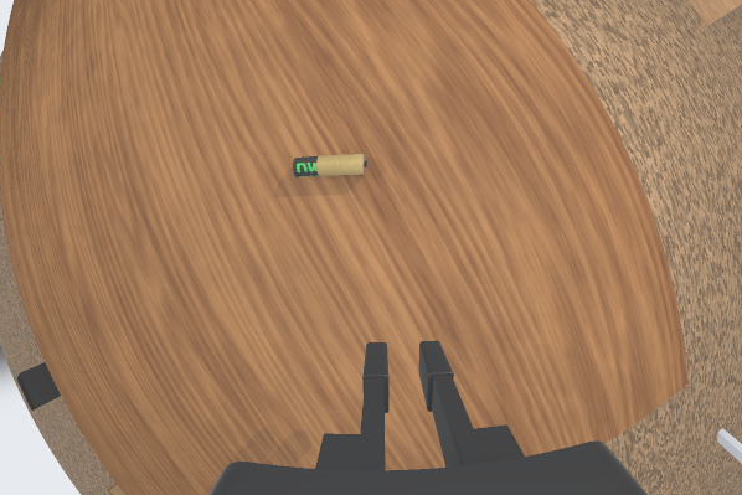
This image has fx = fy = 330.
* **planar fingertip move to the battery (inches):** left: 1.8, then up: 4.1
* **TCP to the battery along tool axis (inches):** 2.7
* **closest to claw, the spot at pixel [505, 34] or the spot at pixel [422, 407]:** spot at pixel [422, 407]
